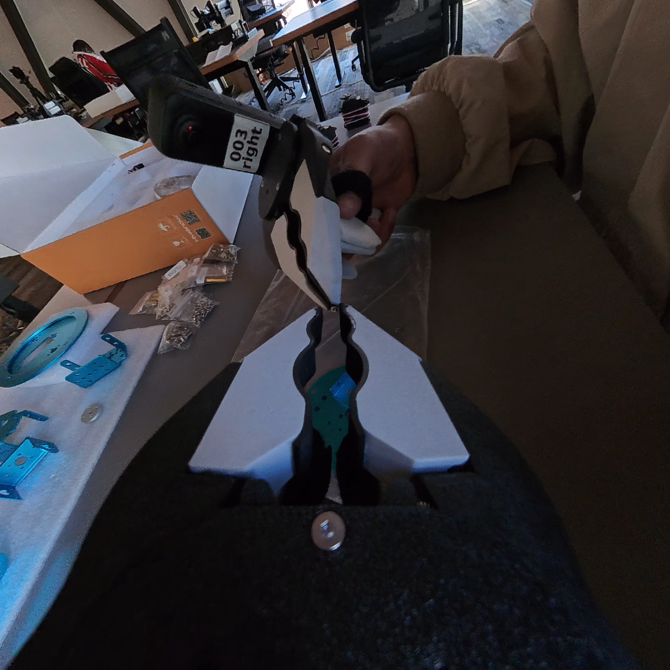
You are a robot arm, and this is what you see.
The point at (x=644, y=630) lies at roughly 12 centimetres from the camera.
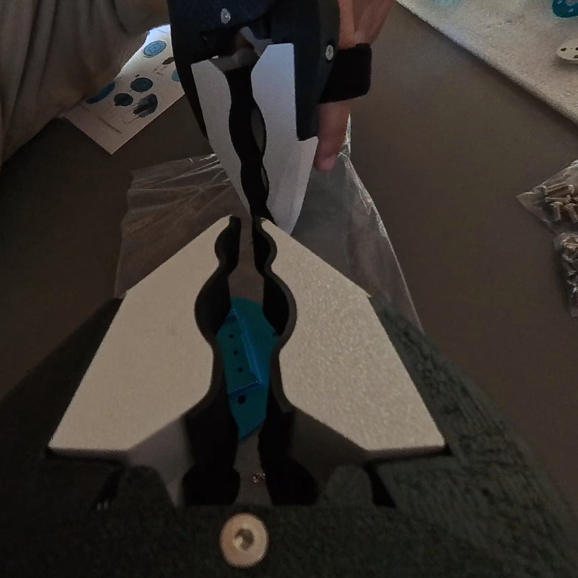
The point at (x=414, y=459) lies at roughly 7 centimetres from the camera.
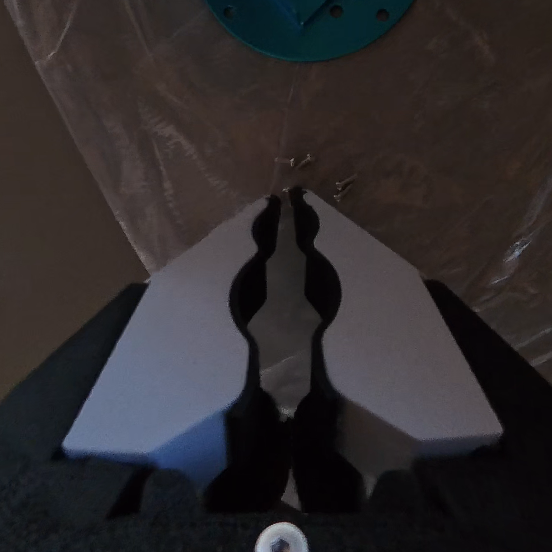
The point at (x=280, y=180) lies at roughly 15 centimetres from the camera.
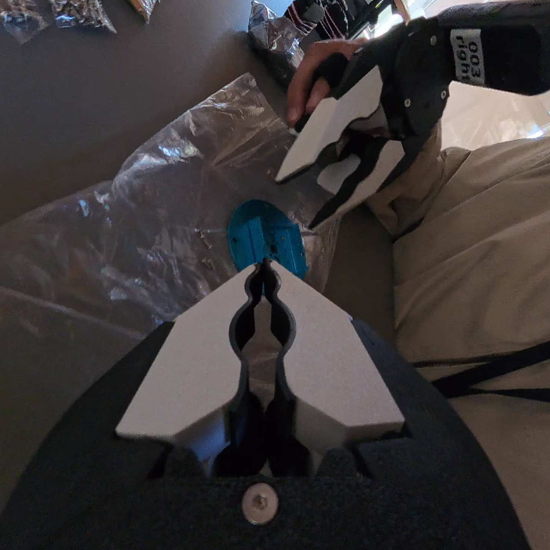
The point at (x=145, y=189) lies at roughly 17 centimetres from the camera.
